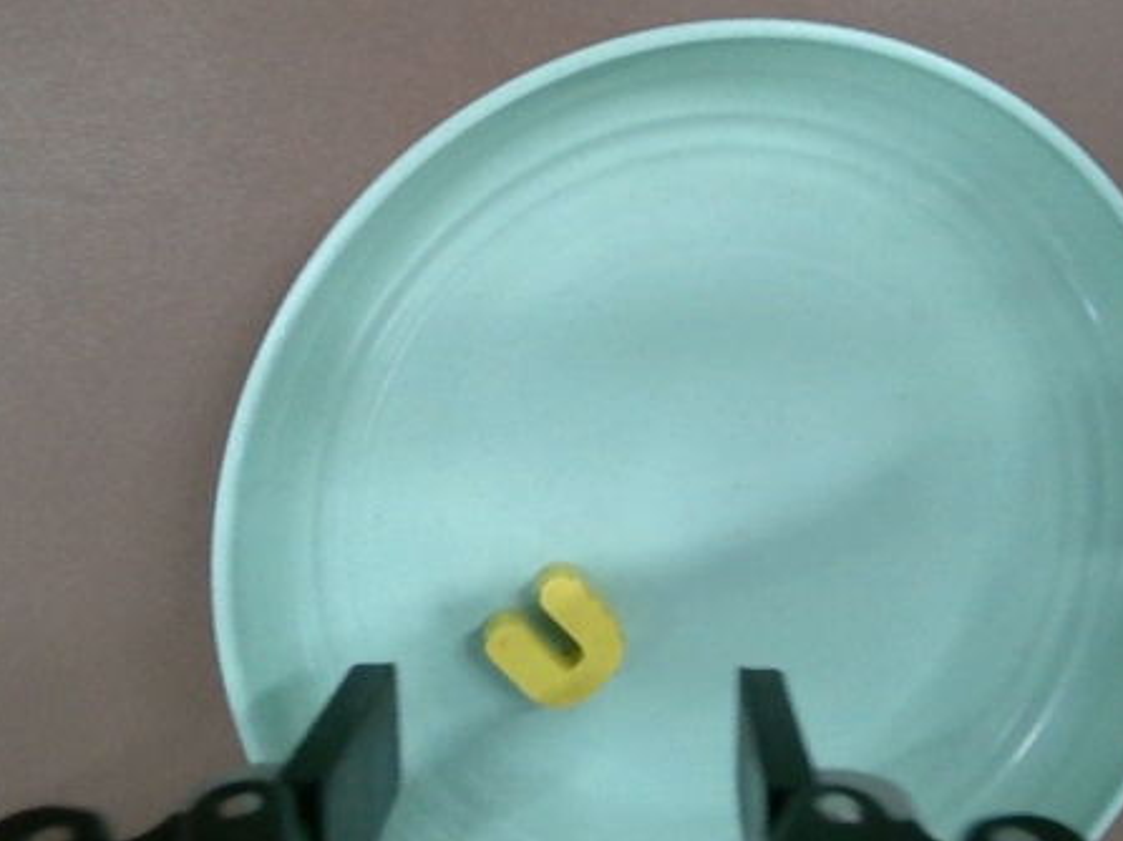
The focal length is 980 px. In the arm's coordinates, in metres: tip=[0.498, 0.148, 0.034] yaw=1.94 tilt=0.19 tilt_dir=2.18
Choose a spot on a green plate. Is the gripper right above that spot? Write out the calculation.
Green plate: pixel (749, 321)
Going straight down, the gripper lands at: (552, 652)
Gap right in the image: about 0.042 m
Gap up in the image: about 0.065 m
Image right, in the arm's axes = (cos(yaw), sin(yaw)) = (cos(1.94), sin(1.94)) = (-0.361, 0.933)
Image up, in the arm's axes = (-sin(yaw), cos(yaw)) = (-0.933, -0.361)
Move = gap right * image right + gap up * image up = 0.042 * (-0.361, 0.933) + 0.065 * (-0.933, -0.361) = (-0.076, 0.016) m
Target = tip + move = (0.498, 0.148) + (-0.076, 0.016) = (0.422, 0.164) m
Length of the move = sqrt((-0.076)^2 + 0.016^2) = 0.078 m
Lined up (within 0.02 m)? 0.078 >= 0.02, so no
